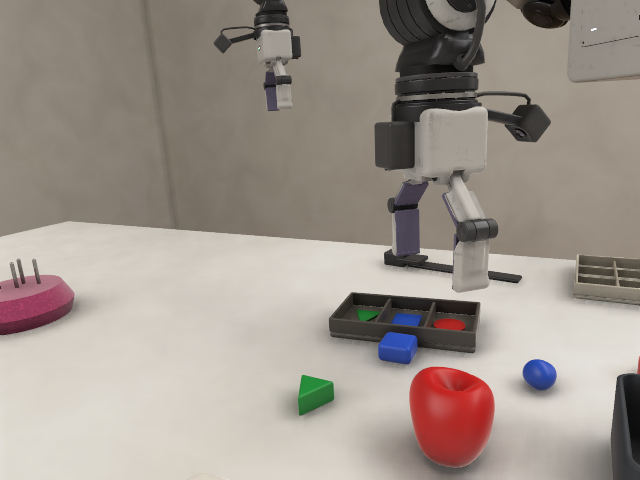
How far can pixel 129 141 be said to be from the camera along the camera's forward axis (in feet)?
12.872

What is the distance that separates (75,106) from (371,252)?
3.497 meters

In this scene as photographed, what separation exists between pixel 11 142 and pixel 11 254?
2.799 m

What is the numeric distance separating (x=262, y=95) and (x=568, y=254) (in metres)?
2.401

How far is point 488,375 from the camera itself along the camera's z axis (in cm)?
36.5

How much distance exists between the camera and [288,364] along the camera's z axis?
15.75 inches

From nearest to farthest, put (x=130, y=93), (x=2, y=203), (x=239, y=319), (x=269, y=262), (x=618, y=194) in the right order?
(x=239, y=319), (x=269, y=262), (x=618, y=194), (x=2, y=203), (x=130, y=93)

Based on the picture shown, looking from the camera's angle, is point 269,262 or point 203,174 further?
point 203,174

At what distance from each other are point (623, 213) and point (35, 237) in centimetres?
287.6

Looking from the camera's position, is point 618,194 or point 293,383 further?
point 618,194

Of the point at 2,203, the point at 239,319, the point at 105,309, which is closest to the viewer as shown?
the point at 239,319

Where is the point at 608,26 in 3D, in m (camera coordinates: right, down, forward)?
(0.491, -0.364, 0.809)

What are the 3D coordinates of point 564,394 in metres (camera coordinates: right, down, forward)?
(0.173, 0.109, 0.335)

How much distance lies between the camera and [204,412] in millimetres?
341

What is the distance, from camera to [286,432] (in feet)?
1.027

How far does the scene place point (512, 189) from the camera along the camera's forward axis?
2940 millimetres

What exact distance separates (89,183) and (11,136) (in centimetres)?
62.9

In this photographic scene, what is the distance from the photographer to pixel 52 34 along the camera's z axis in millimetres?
3306

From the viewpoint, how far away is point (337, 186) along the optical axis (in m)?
3.515

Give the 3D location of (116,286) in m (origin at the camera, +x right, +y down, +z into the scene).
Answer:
(-0.269, 0.062, 0.629)

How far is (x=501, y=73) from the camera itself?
2.810 m

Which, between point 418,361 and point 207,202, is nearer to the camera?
point 418,361

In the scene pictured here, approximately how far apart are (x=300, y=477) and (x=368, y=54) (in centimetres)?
321.4
